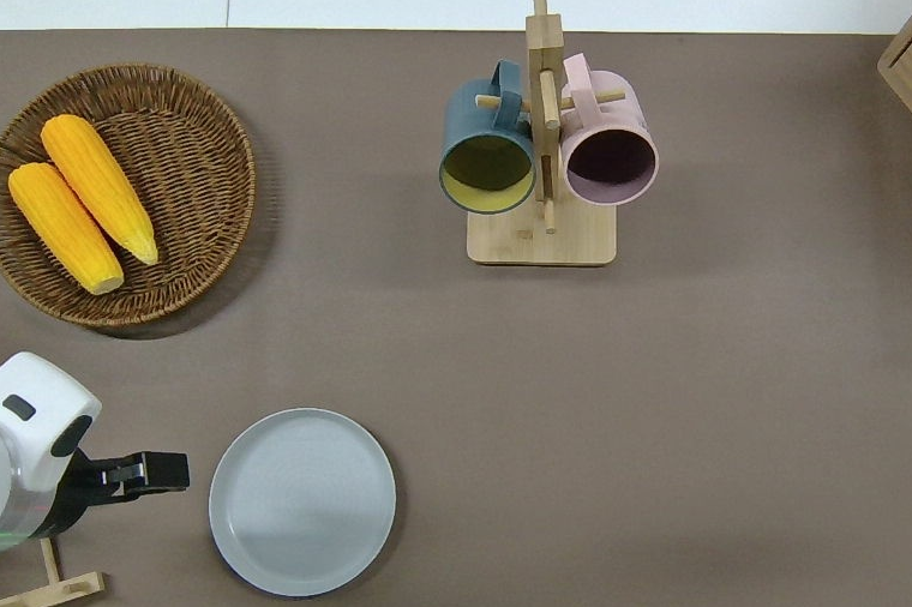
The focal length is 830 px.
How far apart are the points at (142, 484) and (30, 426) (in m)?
0.108
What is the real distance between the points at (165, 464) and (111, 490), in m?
0.040
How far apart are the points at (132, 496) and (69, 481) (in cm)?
7.9
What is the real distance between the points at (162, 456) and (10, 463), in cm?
14.2
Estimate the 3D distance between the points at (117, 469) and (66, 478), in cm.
5.1
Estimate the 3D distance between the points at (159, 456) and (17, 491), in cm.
13.3
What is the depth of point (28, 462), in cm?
52.3
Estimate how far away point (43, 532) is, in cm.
57.9
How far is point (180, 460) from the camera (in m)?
0.673
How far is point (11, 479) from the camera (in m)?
0.511
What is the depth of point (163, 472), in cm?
64.6
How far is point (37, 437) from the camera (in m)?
0.530
